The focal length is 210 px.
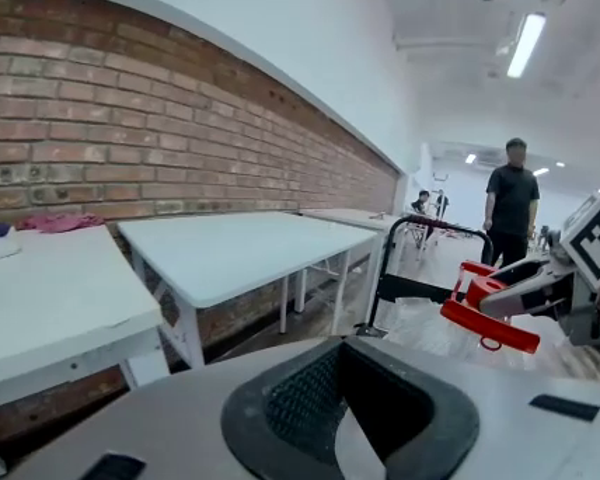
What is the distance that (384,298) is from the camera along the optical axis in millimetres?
988

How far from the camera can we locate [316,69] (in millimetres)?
949

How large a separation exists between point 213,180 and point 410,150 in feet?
10.977

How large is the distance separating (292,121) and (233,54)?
1.631ft

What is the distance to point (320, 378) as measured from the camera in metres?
0.086

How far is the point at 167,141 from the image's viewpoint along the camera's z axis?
0.664 m

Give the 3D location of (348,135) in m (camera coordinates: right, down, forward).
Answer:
(0.392, -0.896, 1.658)

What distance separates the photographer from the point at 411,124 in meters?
2.853

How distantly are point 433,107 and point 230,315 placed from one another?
160.85 inches

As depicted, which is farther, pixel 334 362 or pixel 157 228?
pixel 157 228

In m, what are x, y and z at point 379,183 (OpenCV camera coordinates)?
(1.023, -0.752, 2.582)

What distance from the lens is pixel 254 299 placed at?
120.9 cm

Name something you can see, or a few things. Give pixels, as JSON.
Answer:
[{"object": "person", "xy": [510, 209]}]

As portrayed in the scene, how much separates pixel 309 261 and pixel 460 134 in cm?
375.7

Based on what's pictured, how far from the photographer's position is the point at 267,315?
4.351 feet

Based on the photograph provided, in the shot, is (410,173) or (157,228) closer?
(157,228)

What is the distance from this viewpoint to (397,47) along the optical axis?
5.721ft

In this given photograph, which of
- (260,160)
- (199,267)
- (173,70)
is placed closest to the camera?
(199,267)
